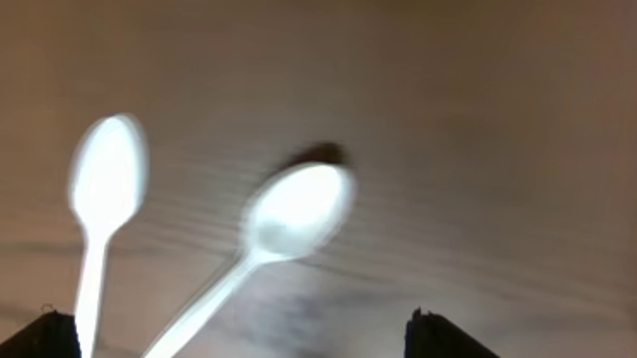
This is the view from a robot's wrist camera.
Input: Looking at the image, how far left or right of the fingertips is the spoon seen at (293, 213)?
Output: I'd say 30 millimeters right.
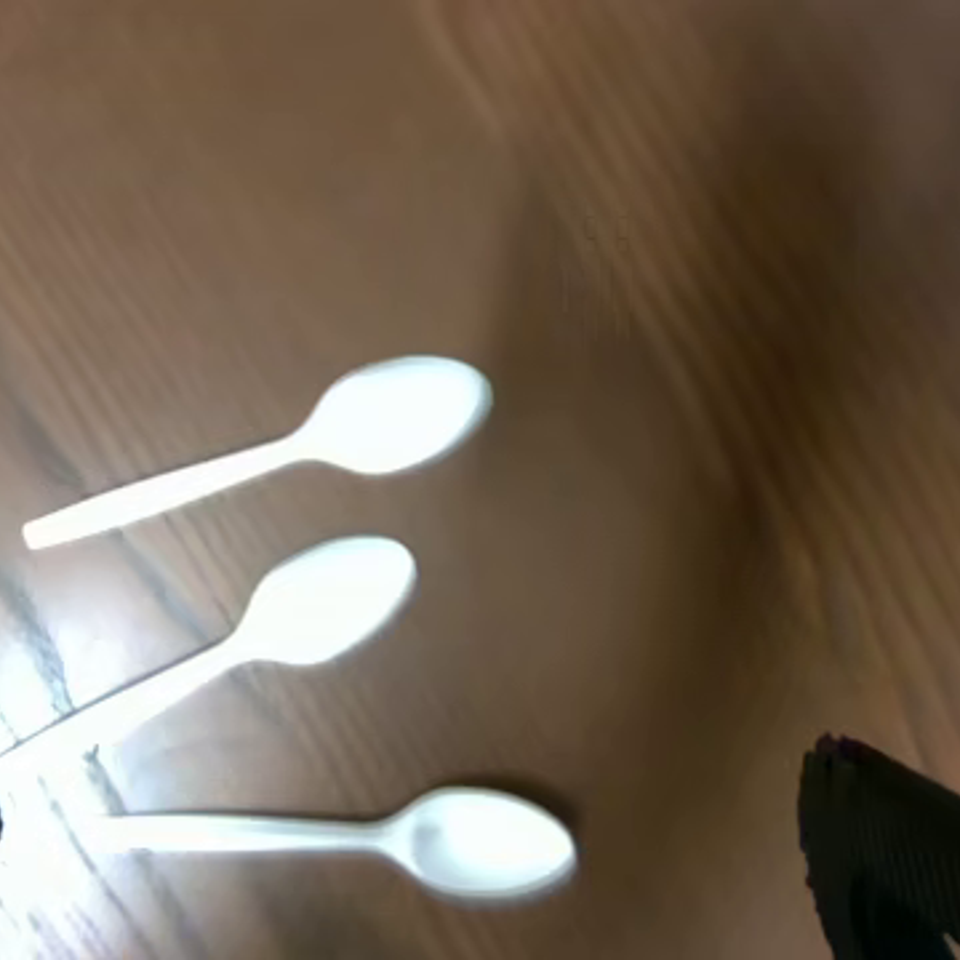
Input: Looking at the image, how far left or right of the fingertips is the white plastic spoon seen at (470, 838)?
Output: I'd say 31 millimeters right.
